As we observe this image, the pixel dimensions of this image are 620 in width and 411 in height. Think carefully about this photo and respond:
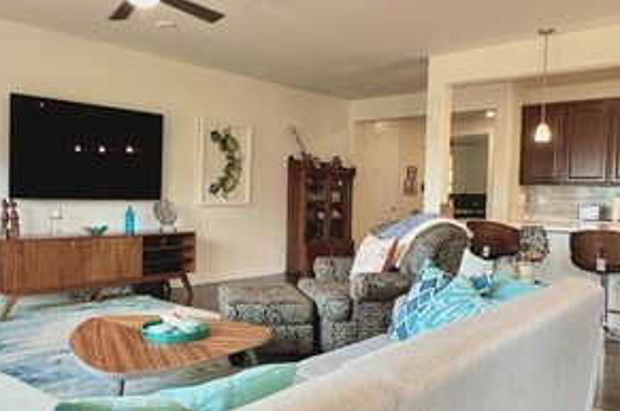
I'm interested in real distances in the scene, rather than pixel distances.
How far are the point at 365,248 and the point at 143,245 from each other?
2.51m

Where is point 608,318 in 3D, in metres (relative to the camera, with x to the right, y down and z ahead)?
(2.55, 1.00, 5.33)

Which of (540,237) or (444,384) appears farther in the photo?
(540,237)

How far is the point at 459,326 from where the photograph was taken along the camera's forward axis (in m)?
1.57

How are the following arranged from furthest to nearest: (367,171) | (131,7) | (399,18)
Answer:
(367,171), (399,18), (131,7)

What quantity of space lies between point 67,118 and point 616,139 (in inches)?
216

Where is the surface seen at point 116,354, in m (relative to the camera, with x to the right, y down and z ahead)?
(-0.90, 0.69, 2.63)

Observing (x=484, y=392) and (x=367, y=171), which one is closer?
(x=484, y=392)

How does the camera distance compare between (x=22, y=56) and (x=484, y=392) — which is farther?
(x=22, y=56)

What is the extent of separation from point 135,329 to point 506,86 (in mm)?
5277

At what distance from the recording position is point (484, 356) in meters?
1.47

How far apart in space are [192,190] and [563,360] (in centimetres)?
543

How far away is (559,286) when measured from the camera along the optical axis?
237 centimetres

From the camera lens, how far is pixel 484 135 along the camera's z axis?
27.6 feet

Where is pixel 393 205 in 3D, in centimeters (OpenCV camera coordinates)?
(129, 5, 977)

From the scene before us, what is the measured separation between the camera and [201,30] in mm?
5547

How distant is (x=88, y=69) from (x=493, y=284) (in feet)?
15.6

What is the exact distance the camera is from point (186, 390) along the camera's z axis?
119 centimetres

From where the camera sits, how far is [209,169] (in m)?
7.18

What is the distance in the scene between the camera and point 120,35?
18.9ft

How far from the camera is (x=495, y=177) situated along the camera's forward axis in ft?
23.0

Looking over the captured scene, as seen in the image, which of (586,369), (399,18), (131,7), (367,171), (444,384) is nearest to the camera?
(444,384)

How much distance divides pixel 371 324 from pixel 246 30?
3049mm
